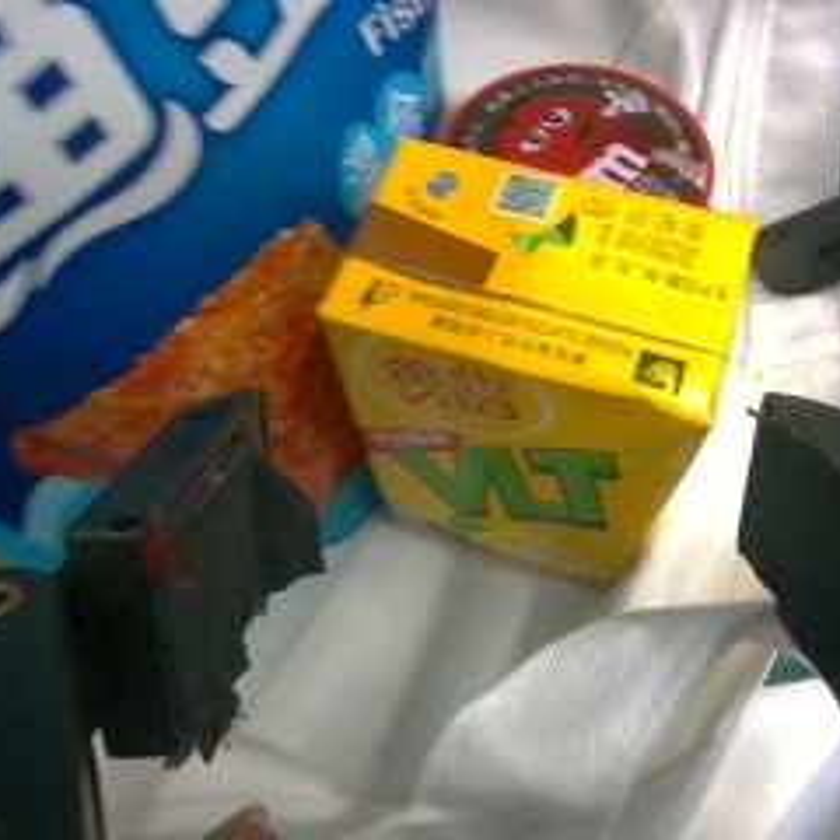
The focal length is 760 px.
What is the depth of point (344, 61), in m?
0.131
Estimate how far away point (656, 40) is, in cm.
22.1
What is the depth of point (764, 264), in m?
0.215
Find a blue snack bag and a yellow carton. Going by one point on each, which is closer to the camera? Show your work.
Blue snack bag: pixel (26, 183), depth ~ 9.2 cm
Yellow carton: pixel (530, 309), depth ~ 11.9 cm
Comparison: 9.2 < 11.9
Closer: blue snack bag
